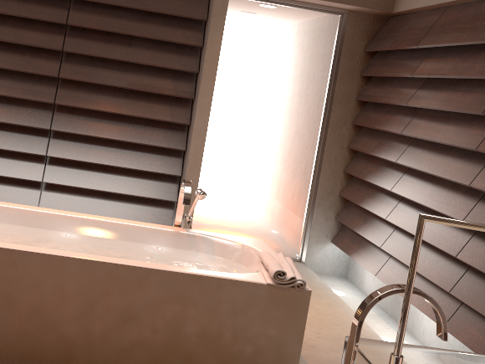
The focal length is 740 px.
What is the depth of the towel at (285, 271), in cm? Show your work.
Endpoints: (260, 253), (304, 286)
Real size ≈ 23.6 cm
Apparent size = √((304 - 260)² + (286 - 253)²) = 55 px
Distance = focal length · real size / apparent size = 740 · 23.6 / 55 = 317.5 cm
